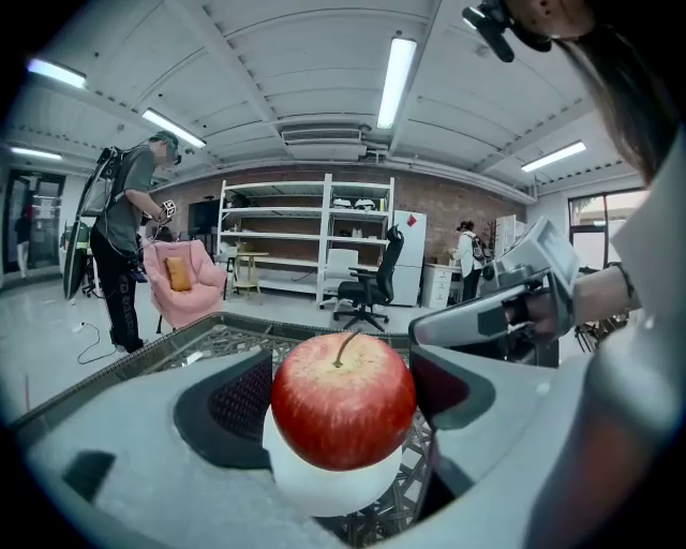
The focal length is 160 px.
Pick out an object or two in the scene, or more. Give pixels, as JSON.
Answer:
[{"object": "apple", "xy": [344, 399]}]

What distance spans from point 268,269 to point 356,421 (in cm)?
359.6

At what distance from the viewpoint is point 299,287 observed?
2.751 m

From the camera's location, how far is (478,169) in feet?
8.479

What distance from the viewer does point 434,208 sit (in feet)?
9.821

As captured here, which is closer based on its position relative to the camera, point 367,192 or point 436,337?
point 436,337

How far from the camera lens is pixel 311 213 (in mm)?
2777

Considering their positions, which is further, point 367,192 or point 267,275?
point 267,275

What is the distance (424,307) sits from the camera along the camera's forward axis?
273.6cm

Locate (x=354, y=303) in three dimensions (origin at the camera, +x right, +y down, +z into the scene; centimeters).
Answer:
(12.8, 39.4, 190.0)

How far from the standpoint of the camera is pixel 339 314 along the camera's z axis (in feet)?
6.859

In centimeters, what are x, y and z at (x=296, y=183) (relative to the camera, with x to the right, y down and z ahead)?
(-77.9, -144.3, 244.5)

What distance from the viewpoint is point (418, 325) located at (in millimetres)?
122

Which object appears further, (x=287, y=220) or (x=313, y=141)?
(x=287, y=220)

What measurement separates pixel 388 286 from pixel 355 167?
2.643m

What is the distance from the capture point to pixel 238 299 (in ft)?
7.466

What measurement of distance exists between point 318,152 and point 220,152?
2477 mm

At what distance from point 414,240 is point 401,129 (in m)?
1.773
